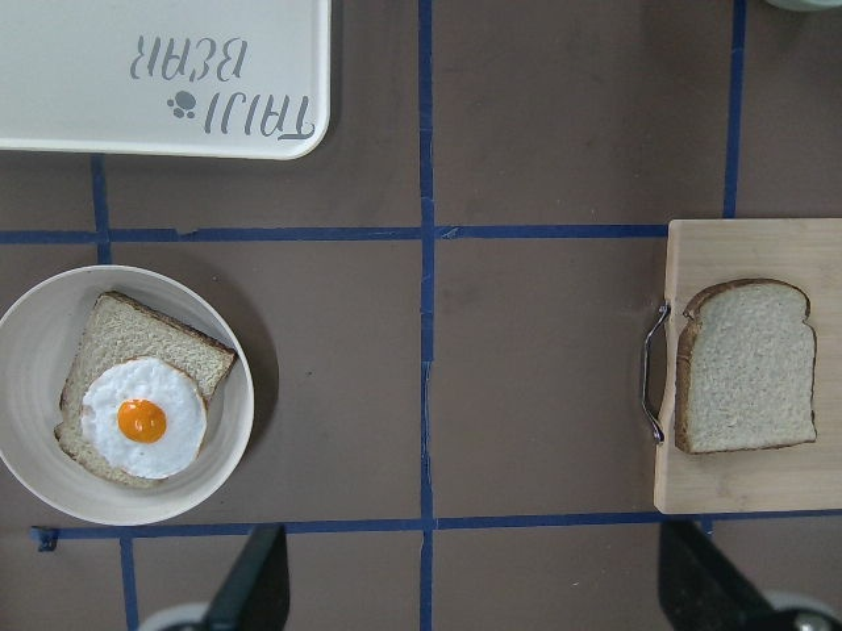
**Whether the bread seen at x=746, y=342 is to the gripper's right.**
Yes.

